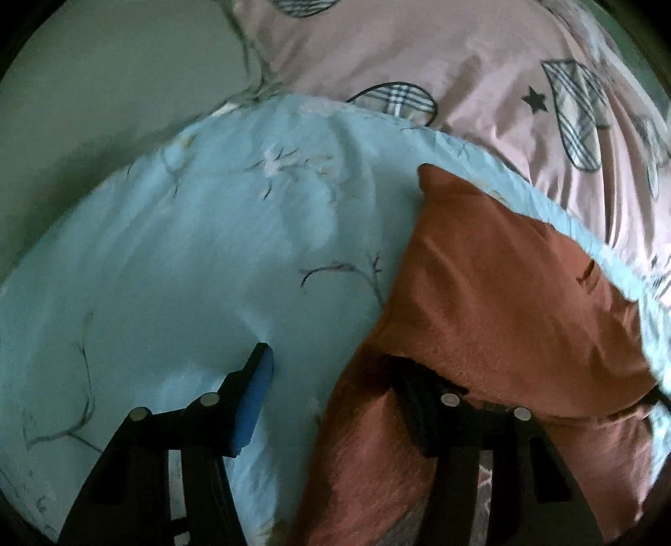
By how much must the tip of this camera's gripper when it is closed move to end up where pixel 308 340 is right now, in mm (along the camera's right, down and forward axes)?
(-12, -2, 11)

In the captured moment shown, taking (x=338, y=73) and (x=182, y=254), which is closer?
(x=182, y=254)

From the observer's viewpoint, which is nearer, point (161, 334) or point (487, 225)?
point (161, 334)

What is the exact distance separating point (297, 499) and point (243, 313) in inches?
4.15

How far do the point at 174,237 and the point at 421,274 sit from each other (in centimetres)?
16.8

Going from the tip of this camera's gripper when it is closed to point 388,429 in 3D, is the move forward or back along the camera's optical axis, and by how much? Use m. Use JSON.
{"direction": "back", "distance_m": 0.028}

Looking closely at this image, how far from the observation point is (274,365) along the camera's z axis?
0.13 meters

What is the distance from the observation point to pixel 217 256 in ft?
0.53

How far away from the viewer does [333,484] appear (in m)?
0.09

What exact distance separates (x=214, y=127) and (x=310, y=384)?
31.0 centimetres

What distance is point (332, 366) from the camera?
0.443 ft

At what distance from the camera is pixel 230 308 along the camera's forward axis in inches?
5.63

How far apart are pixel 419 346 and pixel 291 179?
0.595 ft

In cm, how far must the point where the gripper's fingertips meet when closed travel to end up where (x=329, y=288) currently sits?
4.5

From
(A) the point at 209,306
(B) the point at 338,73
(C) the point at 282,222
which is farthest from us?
(B) the point at 338,73

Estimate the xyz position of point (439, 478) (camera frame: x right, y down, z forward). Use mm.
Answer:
(28, 50, 48)

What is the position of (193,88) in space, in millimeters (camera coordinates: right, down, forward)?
(-171, -241, 225)

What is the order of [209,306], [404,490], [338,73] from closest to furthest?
1. [404,490]
2. [209,306]
3. [338,73]

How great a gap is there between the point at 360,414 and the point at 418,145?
327 mm

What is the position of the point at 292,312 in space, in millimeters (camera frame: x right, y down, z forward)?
(-22, 18, 150)

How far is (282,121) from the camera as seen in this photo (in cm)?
28.4

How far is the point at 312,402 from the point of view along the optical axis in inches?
4.79

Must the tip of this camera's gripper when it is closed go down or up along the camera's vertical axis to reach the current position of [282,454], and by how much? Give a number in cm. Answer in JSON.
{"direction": "down", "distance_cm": 4.7}

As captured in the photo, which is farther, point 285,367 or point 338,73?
point 338,73

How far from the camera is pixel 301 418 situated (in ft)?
0.38

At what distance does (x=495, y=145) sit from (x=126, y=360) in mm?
516

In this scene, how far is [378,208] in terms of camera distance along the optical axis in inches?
8.48
